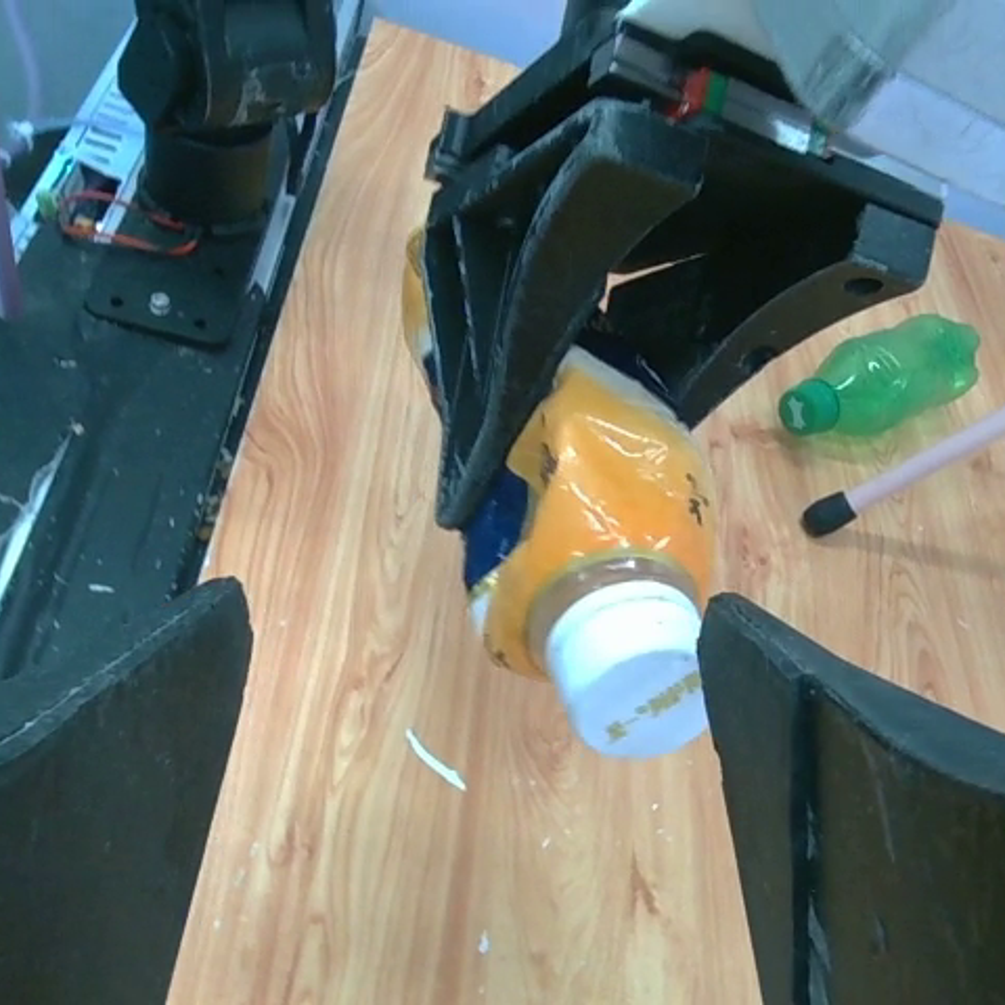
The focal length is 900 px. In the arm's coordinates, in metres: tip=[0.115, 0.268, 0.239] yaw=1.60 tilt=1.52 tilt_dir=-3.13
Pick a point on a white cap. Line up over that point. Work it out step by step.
White cap: pixel (624, 633)
Going straight down, the gripper lands at: (276, 903)
Offset right in the picture ≈ 0.028 m
Offset up in the picture ≈ 0.000 m
Picture right, in the arm's axes = (cos(yaw), sin(yaw)) = (cos(1.60), sin(1.60)) = (-0.029, 1.000)
Picture up, in the arm's axes = (-sin(yaw), cos(yaw)) = (-1.000, -0.029)
Move = offset right × picture right + offset up × picture up = 0.028 × (-0.029, 1.000) + 0.000 × (-1.000, -0.029) = (-0.001, 0.028) m
Goal = tip + move = (0.115, 0.268) + (-0.001, 0.028) = (0.114, 0.296) m
Length of the move = √((-0.001)² + 0.028²) = 0.028 m
Lined up already (within 0.02 m)? 0.028 ≥ 0.02, so no
